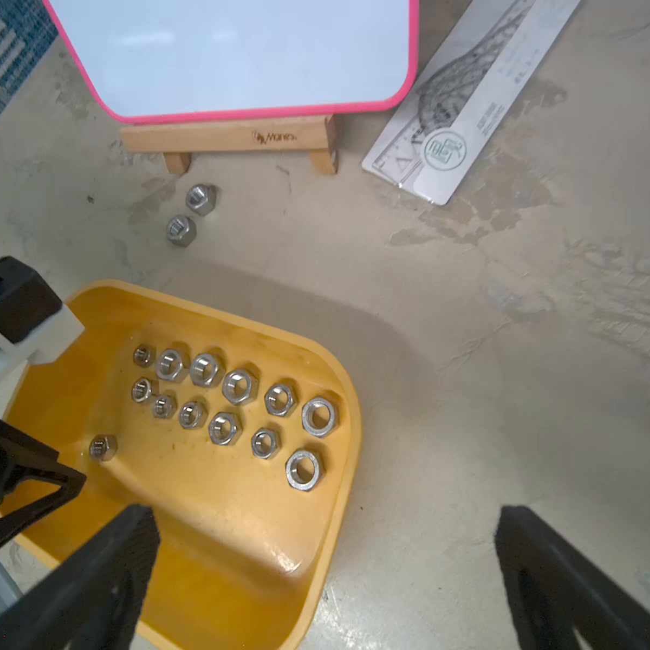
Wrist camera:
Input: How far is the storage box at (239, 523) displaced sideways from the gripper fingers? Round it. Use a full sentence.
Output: The sideways correction needed to align the end effector with the storage box at (239, 523) is 6 centimeters left.
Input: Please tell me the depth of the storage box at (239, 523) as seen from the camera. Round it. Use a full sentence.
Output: As far as I can tell, the storage box at (239, 523) is 26 centimeters from the camera.
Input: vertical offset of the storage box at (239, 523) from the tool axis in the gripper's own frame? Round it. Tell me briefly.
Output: It's 14 centimeters down in the gripper's frame.
